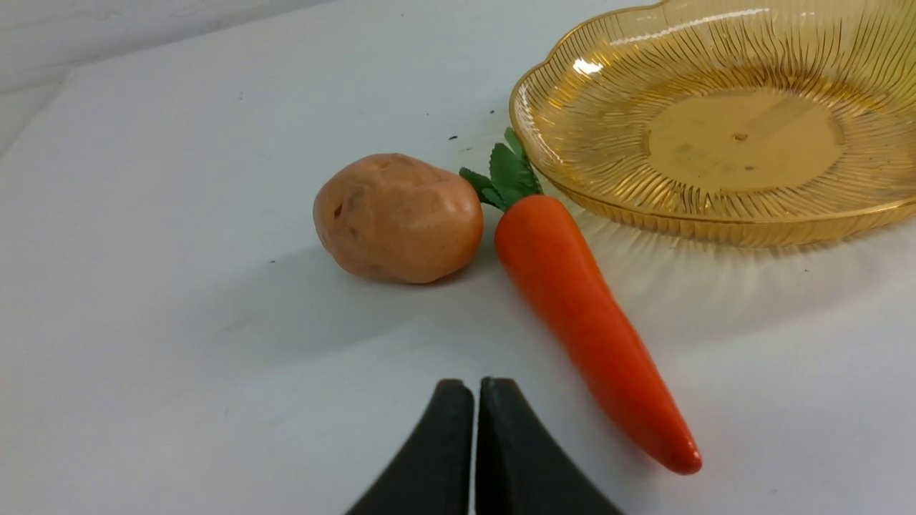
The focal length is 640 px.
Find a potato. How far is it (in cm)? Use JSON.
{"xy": [398, 217], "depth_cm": 29.8}
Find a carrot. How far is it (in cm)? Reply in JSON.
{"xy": [587, 314], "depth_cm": 26.2}
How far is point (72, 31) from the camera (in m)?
0.665
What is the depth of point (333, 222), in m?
0.310
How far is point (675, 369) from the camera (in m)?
0.272
